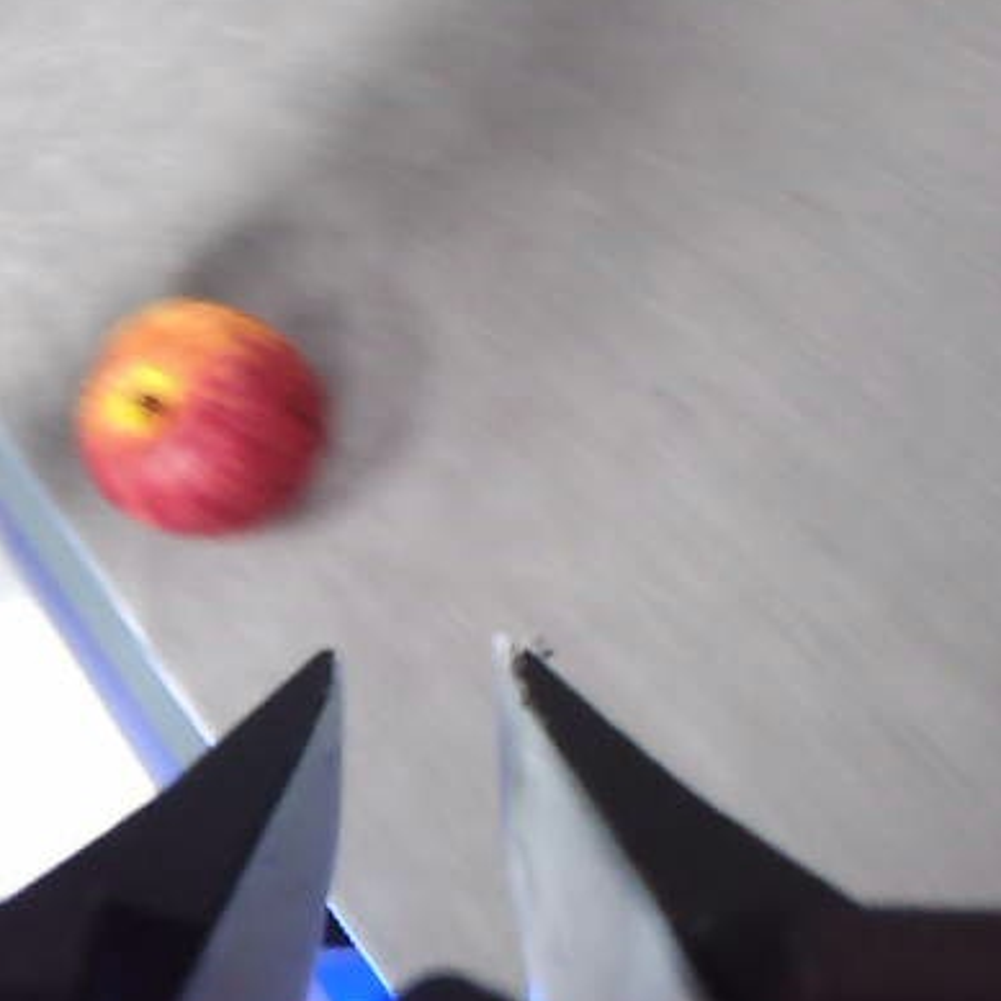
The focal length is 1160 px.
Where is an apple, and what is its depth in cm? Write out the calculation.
Pixel: (199, 407)
Opposite edges: (93, 367), (310, 475)
Apparent size = √((310 - 93)² + (475 - 367)²) = 242 px
Actual size ≈ 7.3 cm
Distance = focal length · actual size / apparent size = 1160 · 7.3 / 242 = 35.0 cm
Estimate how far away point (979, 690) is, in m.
0.298
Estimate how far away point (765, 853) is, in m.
0.088
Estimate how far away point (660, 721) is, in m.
0.328
